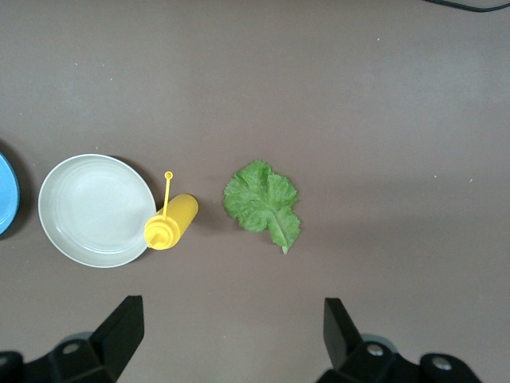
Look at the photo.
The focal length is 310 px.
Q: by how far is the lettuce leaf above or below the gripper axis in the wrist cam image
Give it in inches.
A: Roughly 0.5 inches up.
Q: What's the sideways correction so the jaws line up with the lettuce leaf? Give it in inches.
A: About 0.8 inches right, I think.
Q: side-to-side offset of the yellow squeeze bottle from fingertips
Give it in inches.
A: Probably 4.0 inches left.
